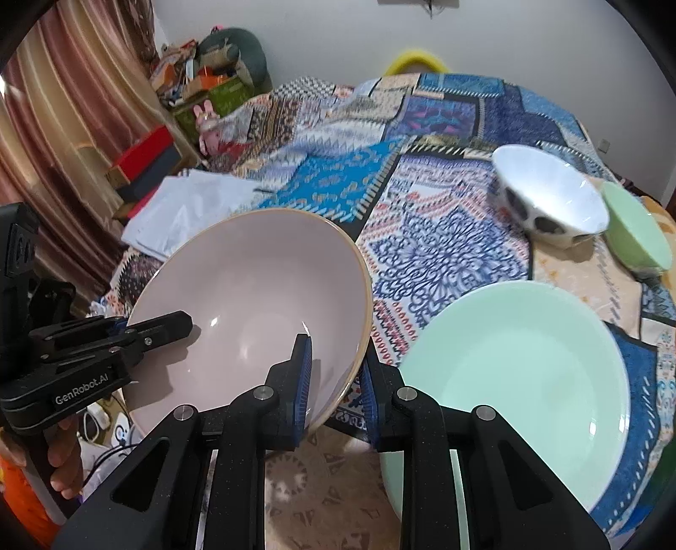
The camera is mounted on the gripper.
[request] Guess how far the white folded cloth located at (190, 207) is from the lens. (in inches) Roughly is fine. Use a full sentence.
[reply] The depth of the white folded cloth located at (190, 207) is 23 inches.
[request] Guess how far the surface at (343, 333) is from the lens. (in inches) Roughly is fine. Use a full sentence.
[reply] The depth of the surface at (343, 333) is 5 inches.
[request] Guess how far the mint green plate located at (520, 372) is from the lens. (in inches) Roughly is fine. Use a full sentence.
[reply] The depth of the mint green plate located at (520, 372) is 5 inches.
[request] Guess how far the surface at (211, 198) is from the lens. (in inches) Roughly is fine. Use a full sentence.
[reply] The depth of the surface at (211, 198) is 22 inches.
